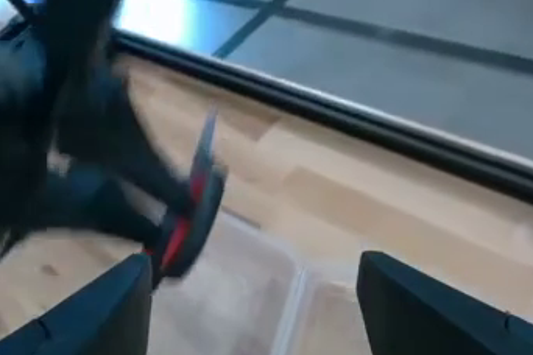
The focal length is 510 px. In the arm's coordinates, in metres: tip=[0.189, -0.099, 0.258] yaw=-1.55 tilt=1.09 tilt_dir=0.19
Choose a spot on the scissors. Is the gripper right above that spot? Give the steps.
Scissors: at (187, 220)
Spot straight below the gripper: below the image
Gap right in the image ≈ -0.054 m
Gap up in the image ≈ 0.092 m
Image right, in the arm's axes = (cos(yaw), sin(yaw)) = (cos(-1.55), sin(-1.55)) = (0.021, -1.000)
Image up, in the arm's axes = (-sin(yaw), cos(yaw)) = (1.000, 0.021)
Move = gap right × image right + gap up × image up = -0.054 × (0.021, -1.000) + 0.092 × (1.000, 0.021) = (0.091, 0.056) m
New position = tip + move = (0.189, -0.099) + (0.091, 0.056) = (0.280, -0.043) m
Length of the move = √(0.091² + 0.056²) = 0.107 m
Lined up (within 0.02 m)? 0.107 ≥ 0.02, so no
